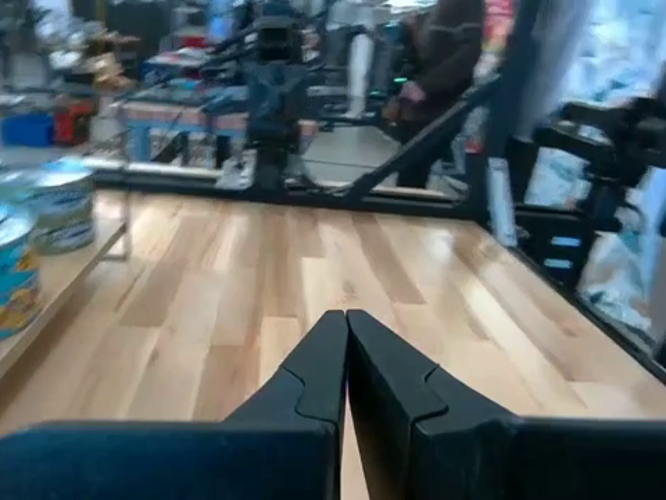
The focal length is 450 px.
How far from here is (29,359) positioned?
32.7 cm

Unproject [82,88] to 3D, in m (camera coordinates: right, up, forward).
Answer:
(-2.336, 1.507, 4.051)

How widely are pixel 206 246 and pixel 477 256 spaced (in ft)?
1.223

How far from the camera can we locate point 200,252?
542 millimetres

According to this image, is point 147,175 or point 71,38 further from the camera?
point 71,38

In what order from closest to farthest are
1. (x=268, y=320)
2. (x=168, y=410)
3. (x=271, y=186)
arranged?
1. (x=168, y=410)
2. (x=268, y=320)
3. (x=271, y=186)

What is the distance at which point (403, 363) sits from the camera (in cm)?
7.7

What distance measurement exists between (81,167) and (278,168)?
343 mm

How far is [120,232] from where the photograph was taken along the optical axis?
47.1cm

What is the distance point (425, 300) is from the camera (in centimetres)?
50.1

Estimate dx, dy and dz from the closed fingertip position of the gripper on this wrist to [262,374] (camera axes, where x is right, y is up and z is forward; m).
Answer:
(-0.059, -0.078, 0.241)

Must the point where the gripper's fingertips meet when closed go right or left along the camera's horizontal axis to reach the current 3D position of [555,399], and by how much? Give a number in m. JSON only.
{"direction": "right", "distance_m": 0.176}

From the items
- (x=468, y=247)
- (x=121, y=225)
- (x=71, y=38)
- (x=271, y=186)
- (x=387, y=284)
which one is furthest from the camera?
(x=71, y=38)

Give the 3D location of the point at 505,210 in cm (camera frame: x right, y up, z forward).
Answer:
(27.5, 6.3, 73.5)

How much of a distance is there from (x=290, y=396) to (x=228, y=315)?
0.370m

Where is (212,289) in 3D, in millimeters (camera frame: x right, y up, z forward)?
(-126, -41, 463)

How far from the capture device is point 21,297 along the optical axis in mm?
284

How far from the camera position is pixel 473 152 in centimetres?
76.4

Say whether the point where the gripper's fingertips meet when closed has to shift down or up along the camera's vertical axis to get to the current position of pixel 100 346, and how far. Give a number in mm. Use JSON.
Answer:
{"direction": "down", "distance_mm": 58}

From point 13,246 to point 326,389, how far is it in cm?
28.9

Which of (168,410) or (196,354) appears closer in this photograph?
(168,410)

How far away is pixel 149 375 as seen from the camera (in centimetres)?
33.1

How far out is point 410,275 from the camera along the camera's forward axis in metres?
0.554

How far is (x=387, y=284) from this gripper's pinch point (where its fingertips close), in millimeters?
421

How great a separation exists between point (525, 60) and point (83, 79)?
4.423 metres

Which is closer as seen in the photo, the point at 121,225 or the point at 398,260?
the point at 121,225

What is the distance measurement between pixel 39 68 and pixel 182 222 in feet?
14.730
